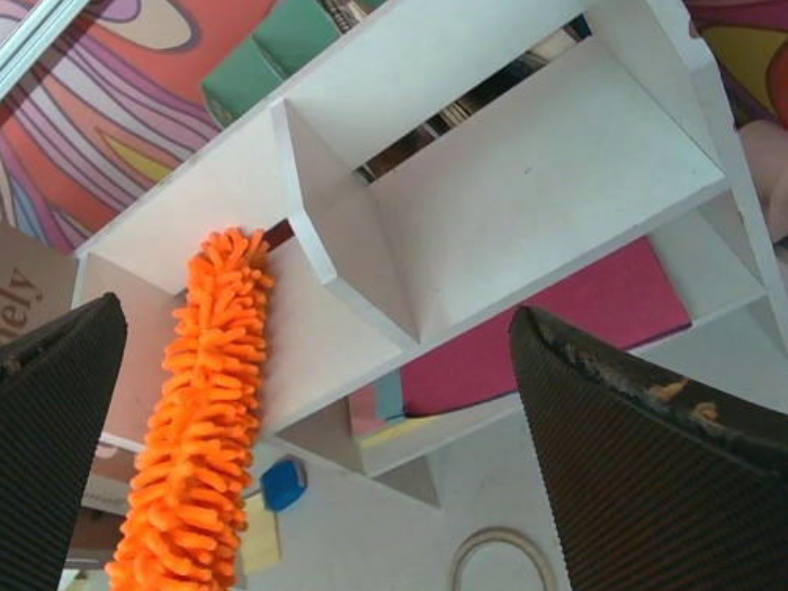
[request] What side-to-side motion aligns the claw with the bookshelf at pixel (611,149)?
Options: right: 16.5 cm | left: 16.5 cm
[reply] right: 16.5 cm
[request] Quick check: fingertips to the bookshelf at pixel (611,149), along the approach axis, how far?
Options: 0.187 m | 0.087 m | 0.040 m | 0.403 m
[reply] 0.187 m
